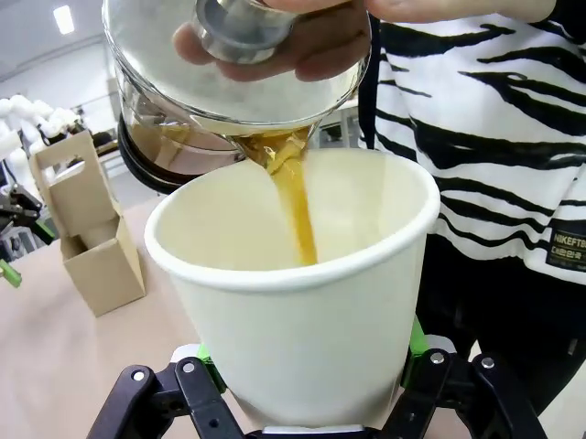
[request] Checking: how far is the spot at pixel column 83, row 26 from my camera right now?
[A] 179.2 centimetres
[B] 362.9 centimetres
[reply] [B] 362.9 centimetres
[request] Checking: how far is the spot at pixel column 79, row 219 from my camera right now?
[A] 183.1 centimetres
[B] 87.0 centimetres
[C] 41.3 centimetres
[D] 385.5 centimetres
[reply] [C] 41.3 centimetres
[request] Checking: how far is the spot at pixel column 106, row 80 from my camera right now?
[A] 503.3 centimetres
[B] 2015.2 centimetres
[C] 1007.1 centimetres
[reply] [A] 503.3 centimetres
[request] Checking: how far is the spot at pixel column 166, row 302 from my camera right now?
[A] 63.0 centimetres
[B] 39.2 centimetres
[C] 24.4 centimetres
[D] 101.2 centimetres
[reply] [B] 39.2 centimetres
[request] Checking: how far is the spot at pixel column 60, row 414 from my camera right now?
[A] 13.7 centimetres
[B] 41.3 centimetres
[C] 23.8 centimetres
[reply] [C] 23.8 centimetres
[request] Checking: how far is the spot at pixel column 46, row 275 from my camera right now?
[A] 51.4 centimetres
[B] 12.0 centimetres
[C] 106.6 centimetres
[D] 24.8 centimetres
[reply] [A] 51.4 centimetres
